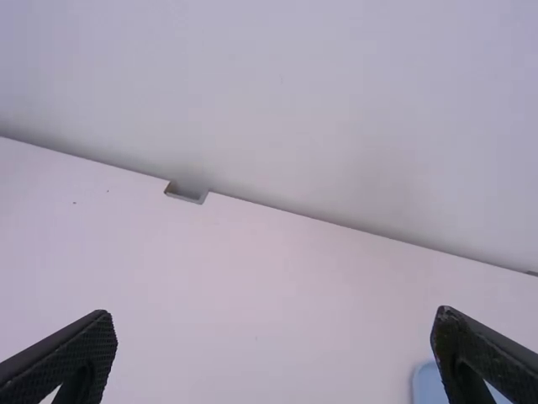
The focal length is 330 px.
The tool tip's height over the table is 29.9 centimetres.
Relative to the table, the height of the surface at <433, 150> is 16.1 centimetres.
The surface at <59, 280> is 0.0 centimetres above the table.
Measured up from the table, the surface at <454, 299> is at 0.0 centimetres.
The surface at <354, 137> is 14.9 centimetres above the table.
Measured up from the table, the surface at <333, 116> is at 17.2 centimetres.
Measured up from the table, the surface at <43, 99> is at 8.0 centimetres.
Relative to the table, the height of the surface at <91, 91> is 11.7 centimetres.
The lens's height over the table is 39.1 centimetres.
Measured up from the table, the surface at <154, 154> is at 2.7 centimetres.
